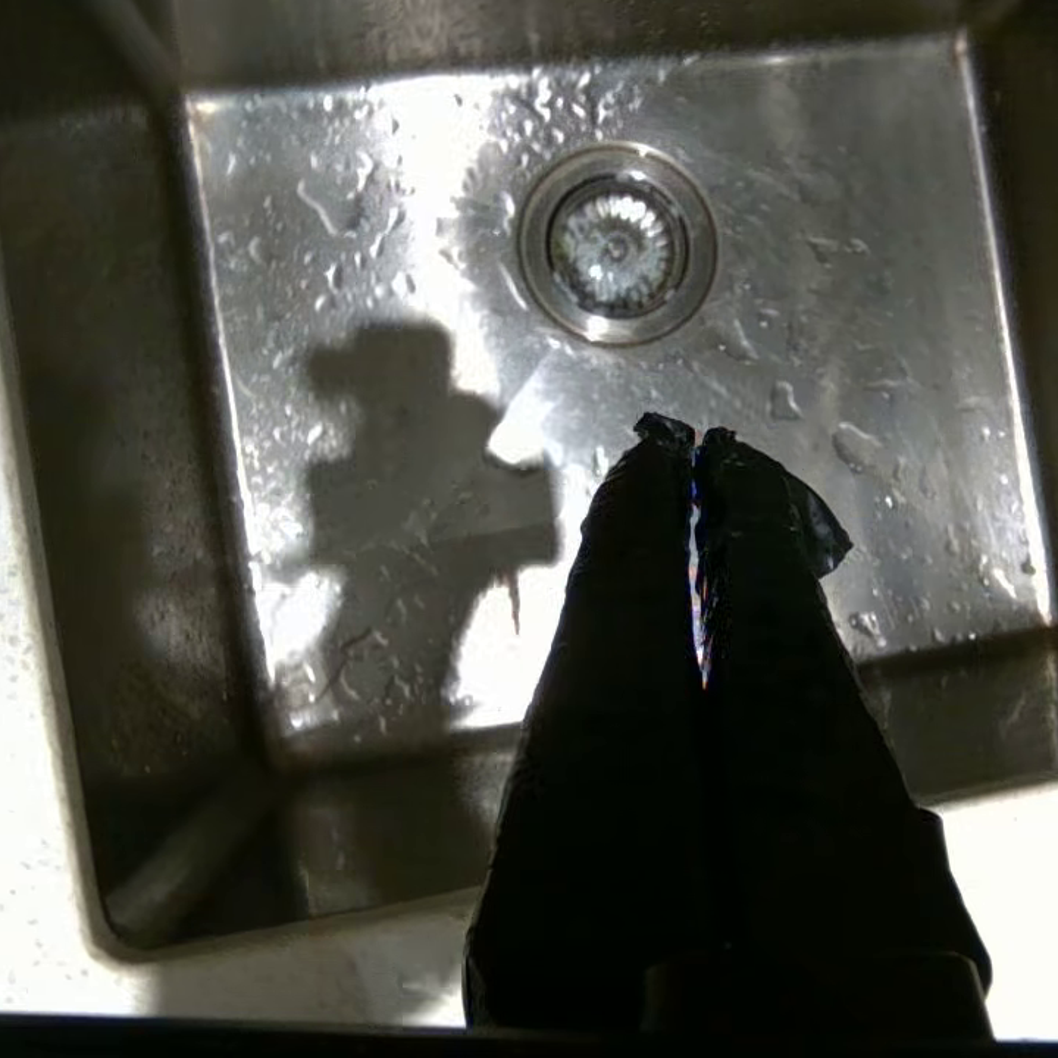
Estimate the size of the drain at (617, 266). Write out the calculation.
Real size ~ 11.3 cm
Endpoints: (617, 144), (617, 343)
Size in the image = 343 - 144 = 199 px
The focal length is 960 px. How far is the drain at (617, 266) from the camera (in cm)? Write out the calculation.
Depth = focal length * real size / size in the image = 960 * 11.3 / 199 = 54.5 cm
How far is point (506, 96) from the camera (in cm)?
54.0
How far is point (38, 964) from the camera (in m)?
0.302
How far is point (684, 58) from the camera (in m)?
0.546
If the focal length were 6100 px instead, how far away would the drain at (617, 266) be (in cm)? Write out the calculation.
Depth = focal length * real size / size in the image = 6100 * 11.3 / 199 = 346.4 cm
